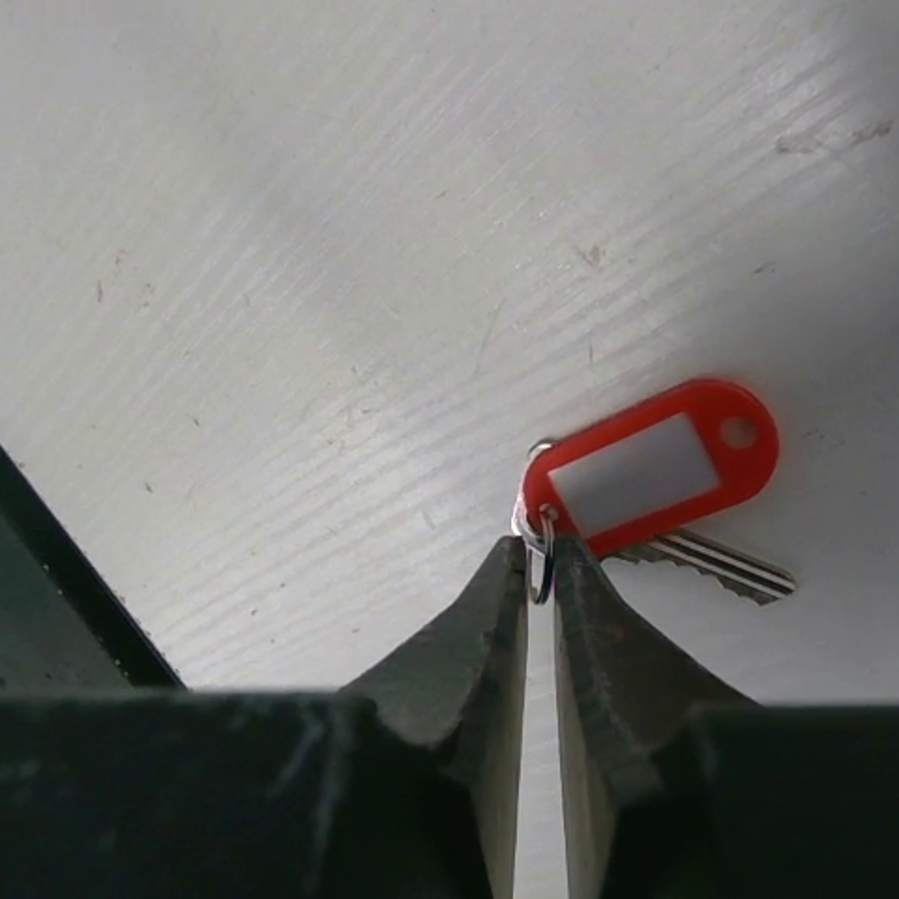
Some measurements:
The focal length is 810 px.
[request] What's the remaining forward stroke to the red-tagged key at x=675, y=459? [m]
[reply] 0.006 m
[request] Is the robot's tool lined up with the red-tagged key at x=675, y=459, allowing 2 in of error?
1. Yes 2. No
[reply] 1
